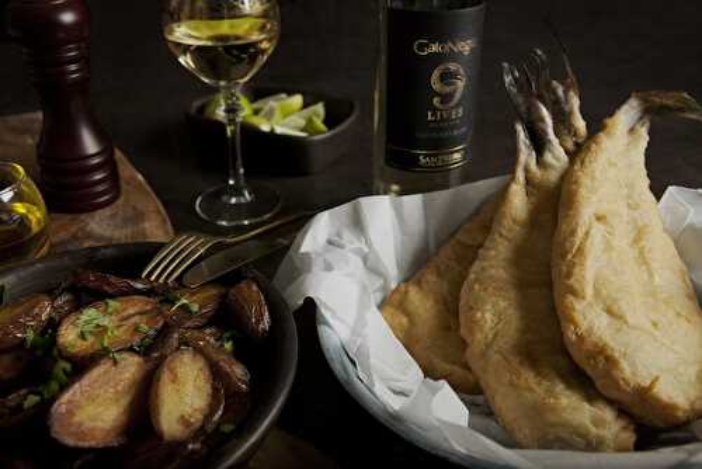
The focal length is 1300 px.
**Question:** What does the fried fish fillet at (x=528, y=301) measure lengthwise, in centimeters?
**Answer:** 22.5 centimeters.

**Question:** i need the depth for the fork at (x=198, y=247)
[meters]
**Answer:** 0.828 meters.

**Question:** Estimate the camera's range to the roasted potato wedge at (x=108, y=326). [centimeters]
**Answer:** 70.5 centimeters.

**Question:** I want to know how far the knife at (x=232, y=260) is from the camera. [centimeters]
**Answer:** 80.9 centimeters.

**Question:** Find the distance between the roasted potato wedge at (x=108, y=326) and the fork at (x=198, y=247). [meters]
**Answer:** 0.135 meters.

